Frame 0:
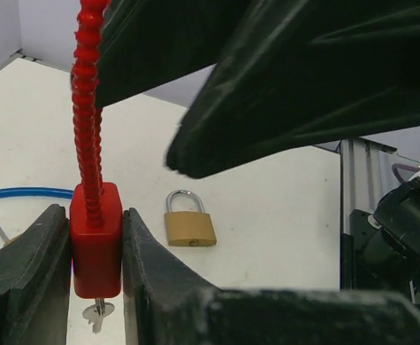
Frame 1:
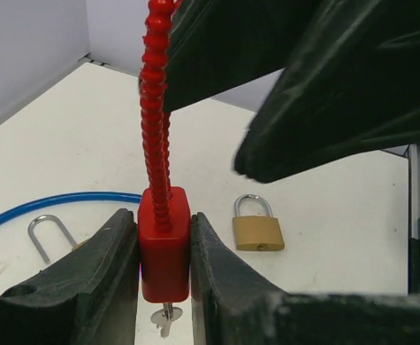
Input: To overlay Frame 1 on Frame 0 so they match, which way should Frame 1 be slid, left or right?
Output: left
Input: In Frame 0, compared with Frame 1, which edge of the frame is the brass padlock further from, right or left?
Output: right
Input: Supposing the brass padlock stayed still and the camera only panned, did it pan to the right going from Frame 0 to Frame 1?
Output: no
